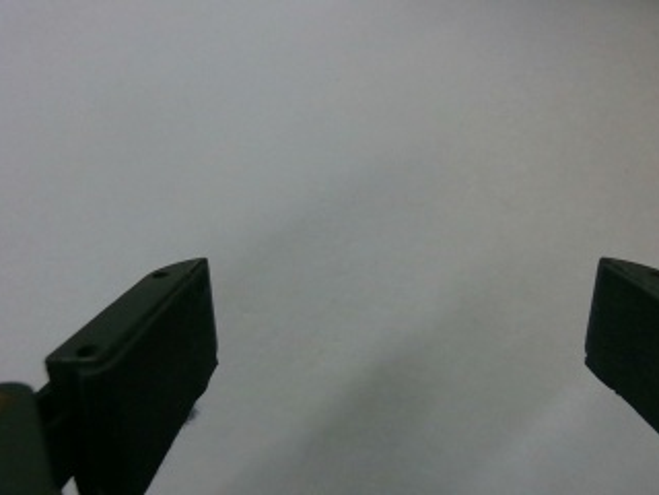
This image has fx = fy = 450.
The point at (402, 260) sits 17.2 centimetres from the camera.
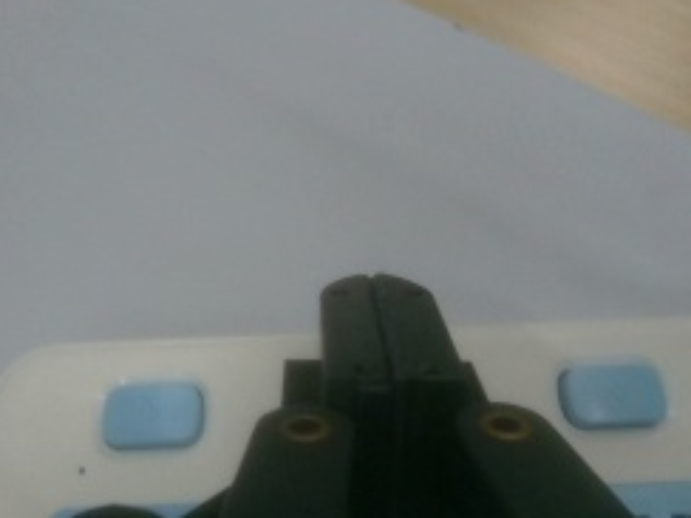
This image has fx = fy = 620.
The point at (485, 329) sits 12.1 centimetres from the camera.
